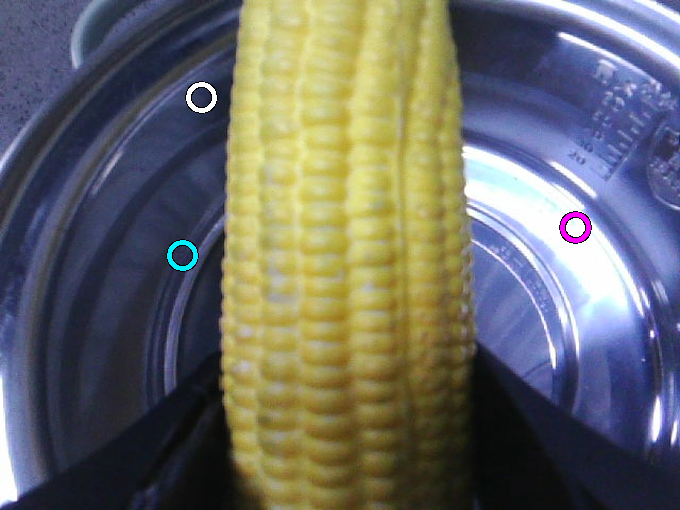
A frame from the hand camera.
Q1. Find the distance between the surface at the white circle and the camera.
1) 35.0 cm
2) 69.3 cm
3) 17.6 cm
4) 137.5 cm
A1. 3) 17.6 cm

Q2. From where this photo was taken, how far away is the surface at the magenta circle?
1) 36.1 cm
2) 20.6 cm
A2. 2) 20.6 cm

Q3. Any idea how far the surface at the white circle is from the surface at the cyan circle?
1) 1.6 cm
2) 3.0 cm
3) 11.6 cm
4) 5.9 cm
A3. 4) 5.9 cm

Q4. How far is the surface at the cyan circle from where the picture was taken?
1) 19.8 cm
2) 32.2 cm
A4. 1) 19.8 cm

